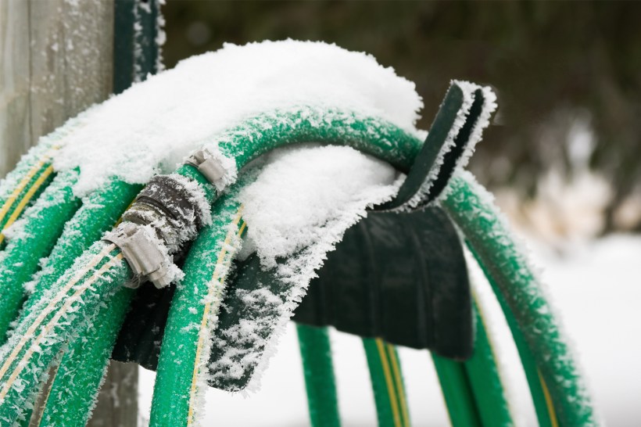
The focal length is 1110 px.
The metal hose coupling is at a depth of 0.584 m.
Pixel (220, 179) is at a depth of 0.603 m.
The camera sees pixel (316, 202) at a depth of 0.619 m.
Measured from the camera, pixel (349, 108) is 0.658 m away.
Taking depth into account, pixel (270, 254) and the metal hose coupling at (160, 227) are 0.062 m apart.
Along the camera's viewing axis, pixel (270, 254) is 0.602 m out.
